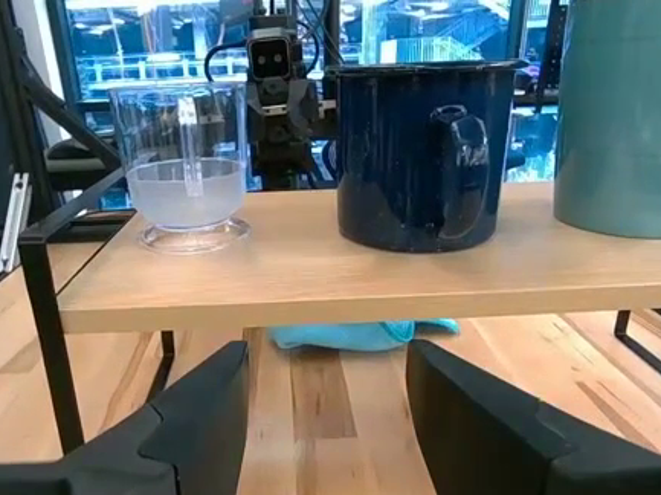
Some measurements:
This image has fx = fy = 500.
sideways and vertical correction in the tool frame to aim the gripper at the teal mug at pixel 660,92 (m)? 0.166 right, 0.056 up
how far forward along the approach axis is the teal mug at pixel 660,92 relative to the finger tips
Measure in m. 0.151
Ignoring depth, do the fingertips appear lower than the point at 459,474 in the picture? no
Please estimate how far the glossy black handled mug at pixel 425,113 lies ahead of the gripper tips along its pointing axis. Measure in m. 0.135
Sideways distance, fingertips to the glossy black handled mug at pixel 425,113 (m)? 0.051 right
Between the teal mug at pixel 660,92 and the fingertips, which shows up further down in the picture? the fingertips
